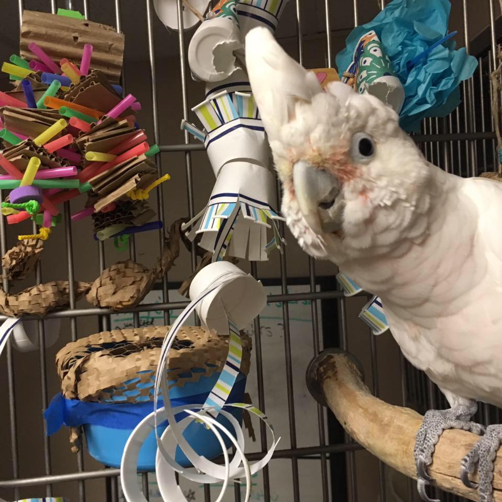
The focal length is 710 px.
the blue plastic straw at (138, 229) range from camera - 0.644 m
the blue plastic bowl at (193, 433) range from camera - 0.571 m
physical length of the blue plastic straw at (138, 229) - 0.064 m
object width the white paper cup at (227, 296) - 0.058 m
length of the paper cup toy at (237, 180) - 0.137 m
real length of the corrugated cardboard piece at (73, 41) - 0.093 m
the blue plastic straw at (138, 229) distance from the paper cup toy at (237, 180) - 0.122 m
